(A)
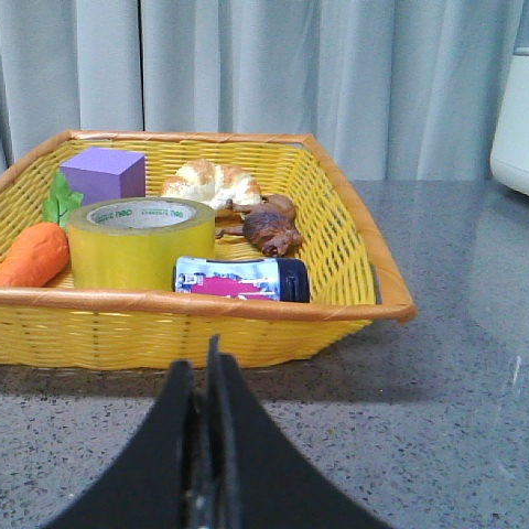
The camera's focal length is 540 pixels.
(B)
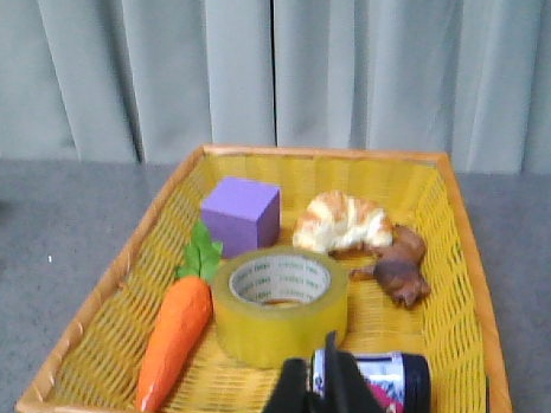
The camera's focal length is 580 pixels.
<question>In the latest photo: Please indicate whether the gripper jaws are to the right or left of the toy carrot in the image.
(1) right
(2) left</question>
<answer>1</answer>
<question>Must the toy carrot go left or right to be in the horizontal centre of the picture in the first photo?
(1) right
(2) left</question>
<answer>1</answer>
